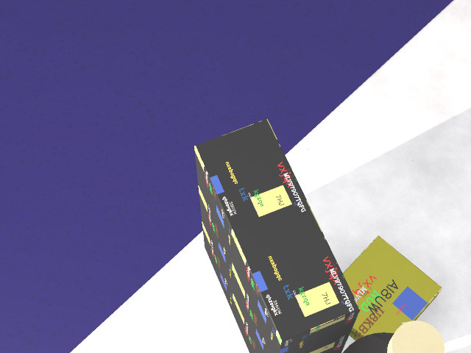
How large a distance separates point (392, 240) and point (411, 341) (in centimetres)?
35.1

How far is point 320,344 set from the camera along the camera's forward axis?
2.153 ft

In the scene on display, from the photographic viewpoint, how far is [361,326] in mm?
796

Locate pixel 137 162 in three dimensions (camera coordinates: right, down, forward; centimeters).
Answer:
(-17.6, -2.6, 163.0)

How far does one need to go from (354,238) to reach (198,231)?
0.736 m

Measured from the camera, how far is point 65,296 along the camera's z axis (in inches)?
60.10

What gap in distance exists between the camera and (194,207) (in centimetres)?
159.2

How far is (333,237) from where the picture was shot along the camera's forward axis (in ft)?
2.825

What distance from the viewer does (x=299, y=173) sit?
88.9 cm

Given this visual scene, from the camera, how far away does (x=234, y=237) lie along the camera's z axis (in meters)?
0.631

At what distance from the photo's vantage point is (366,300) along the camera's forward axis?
31.72 inches

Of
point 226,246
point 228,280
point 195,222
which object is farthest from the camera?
point 195,222

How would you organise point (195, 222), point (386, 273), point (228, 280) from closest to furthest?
point (228, 280) → point (386, 273) → point (195, 222)

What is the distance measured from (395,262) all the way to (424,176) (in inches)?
4.39

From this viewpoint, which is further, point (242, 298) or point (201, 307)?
point (201, 307)

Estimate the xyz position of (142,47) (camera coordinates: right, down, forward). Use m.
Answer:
(-0.179, -0.248, 1.731)

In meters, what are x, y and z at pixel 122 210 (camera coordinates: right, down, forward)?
(-0.199, 0.060, 1.591)

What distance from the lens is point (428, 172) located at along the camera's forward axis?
0.889 m

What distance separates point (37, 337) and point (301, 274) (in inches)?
38.47

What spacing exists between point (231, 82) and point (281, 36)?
141mm

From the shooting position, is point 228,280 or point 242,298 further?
point 228,280

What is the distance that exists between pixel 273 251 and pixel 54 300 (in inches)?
38.25

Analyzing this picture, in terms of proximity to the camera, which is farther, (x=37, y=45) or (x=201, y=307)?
(x=37, y=45)
